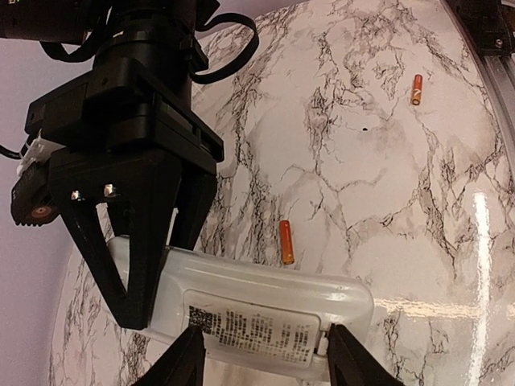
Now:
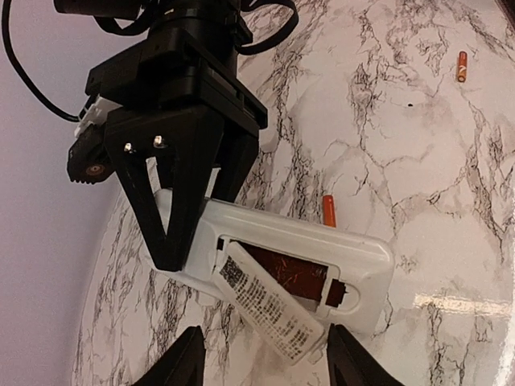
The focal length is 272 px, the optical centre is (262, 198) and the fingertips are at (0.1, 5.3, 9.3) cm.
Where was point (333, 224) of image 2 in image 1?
[289, 248]
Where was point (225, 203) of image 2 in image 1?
[188, 253]
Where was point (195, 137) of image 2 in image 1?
[152, 186]
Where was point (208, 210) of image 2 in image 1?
[170, 261]
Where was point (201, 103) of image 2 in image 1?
[156, 147]
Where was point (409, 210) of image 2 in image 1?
[362, 232]
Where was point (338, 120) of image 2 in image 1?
[294, 145]
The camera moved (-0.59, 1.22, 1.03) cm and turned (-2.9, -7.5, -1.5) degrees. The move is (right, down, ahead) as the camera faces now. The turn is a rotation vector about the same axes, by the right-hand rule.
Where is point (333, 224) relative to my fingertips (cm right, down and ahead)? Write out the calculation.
Same point in image 1: (289, 248)
Lens distortion: small
Without the rotation = (289, 248) rotated by (2.9, 7.5, 1.5) degrees = (324, 236)
Shift in y = 236 - 224 = 12 px
Pixels from centre = 236 - 198 = 38 px
Depth = (focal length · move down - pixels from centre · move ahead) / shift = (272 · 1.22 - 38 · 1.03) / 12 = (331.84 - 39.14) / 12 = 292.7 / 12 = 24.4 cm
Right of the camera = (x - centre x) · depth / focal length = (333 - 262) · 24.4 / 272 = 6.4 cm
Down from the camera = (y - centre y) · depth / focal length = (224 - 198) · 24.4 / 272 = 2.3 cm
Offset = (right, down, depth) - fingertips = (6.4, 2.3, 24.4) - (0.1, 5.3, 9.3) = (6.3, -3.0, 15.1) cm
Between the fingers? no
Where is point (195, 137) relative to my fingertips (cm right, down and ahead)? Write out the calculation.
Same point in image 1: (152, 186)
Lens distortion: small
Without the rotation = (152, 186) rotated by (2.9, 7.5, 1.5) degrees = (192, 171)
Shift in y = 171 - 137 = 34 px
Pixels from centre = 171 - 198 = -27 px
Depth = (focal length · move down - pixels from centre · move ahead) / shift = (272 · 1.22 - (-27) · 1.03) / 34 = (331.84 - (-27.81)) / 34 = 359.65 / 34 = 10.6 cm
Right of the camera ≈ -2.7 cm
Down from the camera ≈ -2.5 cm
Offset = (right, down, depth) - fingertips = (-2.7, -2.5, 10.6) - (0.1, 5.3, 9.3) = (-2.8, -7.8, 1.3) cm
Between the fingers? no
